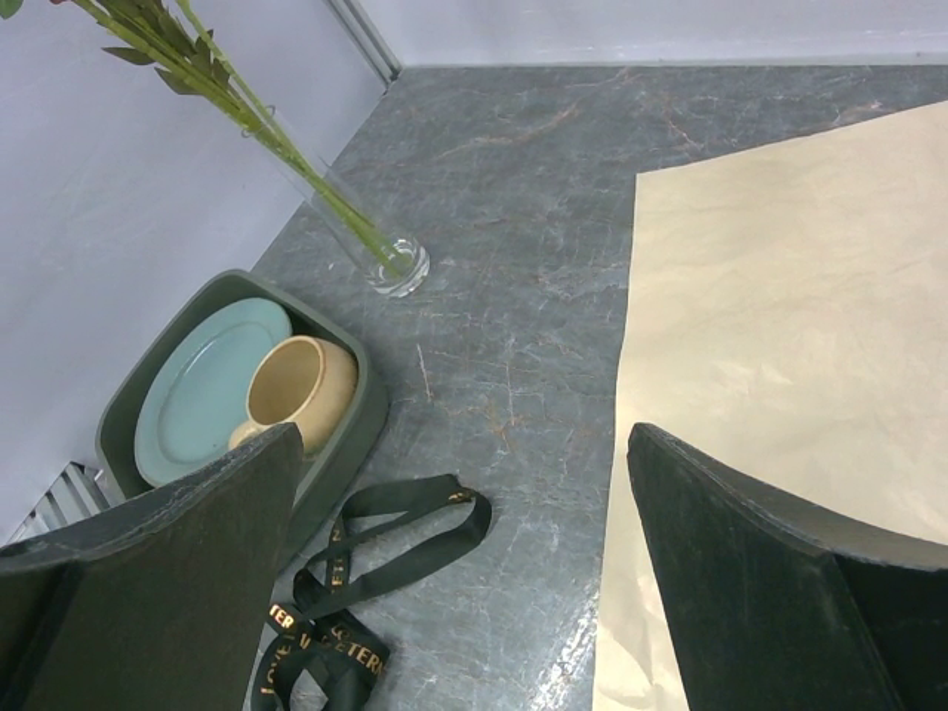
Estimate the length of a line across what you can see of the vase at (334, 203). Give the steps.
Actual span: about 19.8 cm
Edges: (266, 135), (416, 285)
Span in pixels = sqrt((416 - 266)^2 + (285 - 135)^2) = 212 px
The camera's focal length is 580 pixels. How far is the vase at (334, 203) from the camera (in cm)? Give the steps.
Distance from the camera = focal length * actual span / span in pixels = 580 * 19.8 / 212 = 54.2 cm
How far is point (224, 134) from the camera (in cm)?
77.1
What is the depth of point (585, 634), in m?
0.36
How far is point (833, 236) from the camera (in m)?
0.41
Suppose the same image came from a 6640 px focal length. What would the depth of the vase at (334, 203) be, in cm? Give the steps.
Distance from the camera = focal length * actual span / span in pixels = 6640 * 19.8 / 212 = 620.2 cm
